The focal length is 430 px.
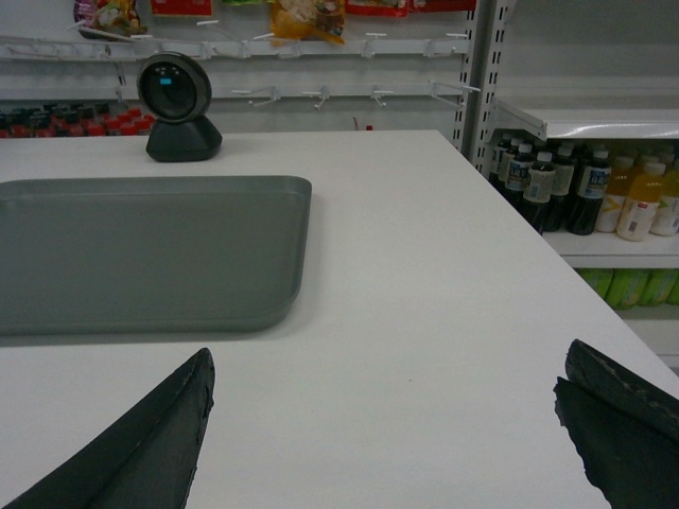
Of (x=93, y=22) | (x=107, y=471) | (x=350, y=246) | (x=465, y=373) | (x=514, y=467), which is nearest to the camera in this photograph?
(x=107, y=471)

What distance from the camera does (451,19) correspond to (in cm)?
105.7

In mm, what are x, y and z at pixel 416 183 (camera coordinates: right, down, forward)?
(86, -96, 522)

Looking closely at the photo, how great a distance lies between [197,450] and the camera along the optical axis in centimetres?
9.1

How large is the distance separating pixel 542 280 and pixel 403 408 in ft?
0.573

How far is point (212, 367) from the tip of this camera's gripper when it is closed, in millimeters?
41

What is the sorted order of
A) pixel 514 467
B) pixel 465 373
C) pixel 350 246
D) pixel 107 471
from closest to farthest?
pixel 107 471
pixel 514 467
pixel 465 373
pixel 350 246

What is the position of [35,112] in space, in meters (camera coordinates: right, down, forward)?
(-0.733, -0.351, 0.991)

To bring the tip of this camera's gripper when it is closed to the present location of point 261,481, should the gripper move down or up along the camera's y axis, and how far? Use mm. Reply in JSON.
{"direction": "down", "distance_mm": 76}

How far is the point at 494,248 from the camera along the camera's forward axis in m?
0.377

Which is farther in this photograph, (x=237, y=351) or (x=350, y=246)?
(x=350, y=246)

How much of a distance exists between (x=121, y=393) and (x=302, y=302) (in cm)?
12.5

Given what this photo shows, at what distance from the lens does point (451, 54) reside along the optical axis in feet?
3.608

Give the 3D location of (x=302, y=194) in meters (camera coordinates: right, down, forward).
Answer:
(-0.049, -0.074, 0.469)

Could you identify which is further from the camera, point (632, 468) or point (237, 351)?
point (237, 351)

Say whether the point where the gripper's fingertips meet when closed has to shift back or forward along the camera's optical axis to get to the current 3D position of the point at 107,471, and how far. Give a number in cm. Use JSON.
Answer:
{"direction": "back", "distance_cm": 3.7}

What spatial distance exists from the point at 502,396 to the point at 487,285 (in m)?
0.113

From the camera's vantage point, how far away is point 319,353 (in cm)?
25.9

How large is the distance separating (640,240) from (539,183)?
0.310m

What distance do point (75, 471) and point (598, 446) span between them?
0.096 m

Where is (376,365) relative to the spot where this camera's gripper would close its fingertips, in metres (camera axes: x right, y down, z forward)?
(0.008, 0.039, 0.150)

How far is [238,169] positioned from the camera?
569mm

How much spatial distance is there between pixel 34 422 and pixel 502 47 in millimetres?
1218

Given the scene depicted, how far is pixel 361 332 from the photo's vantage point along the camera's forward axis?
277mm

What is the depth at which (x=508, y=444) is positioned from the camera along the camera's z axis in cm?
20.3

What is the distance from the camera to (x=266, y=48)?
41.91 inches

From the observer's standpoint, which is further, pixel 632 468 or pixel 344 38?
pixel 344 38
